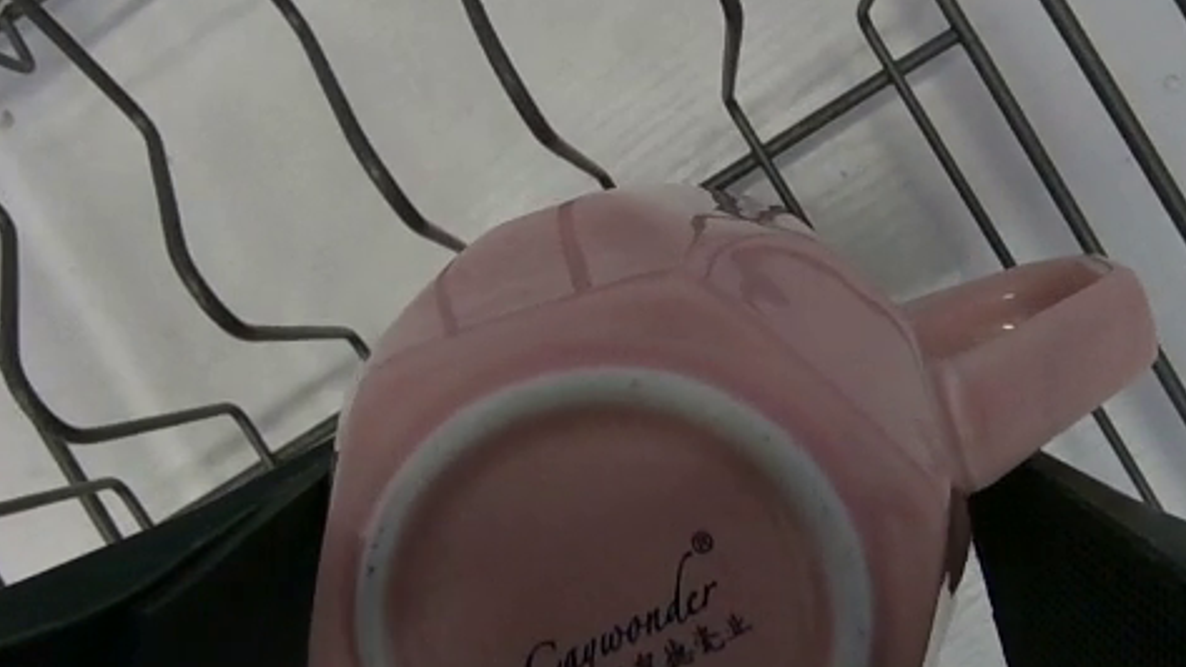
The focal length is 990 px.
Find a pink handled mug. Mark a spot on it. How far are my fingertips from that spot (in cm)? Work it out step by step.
Where the fingertips would meet: at (670, 435), depth ~ 14.9 cm
Pink handled mug: at (663, 465), depth ~ 8.6 cm
Ahead = object depth - fingertip depth = 8.6 - 14.9 = -6.3 cm
Right of the fingertips ~ 0.0 cm
Down from the fingertips ~ -0.5 cm
Total distance = sqrt(ahead**2 + right**2 + down**2) = sqrt((-6.3)**2 + 0.0**2 + (-0.5)**2) = 6.3 cm
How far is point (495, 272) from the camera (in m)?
0.097
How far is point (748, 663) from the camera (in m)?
0.088
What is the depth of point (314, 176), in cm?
22.4
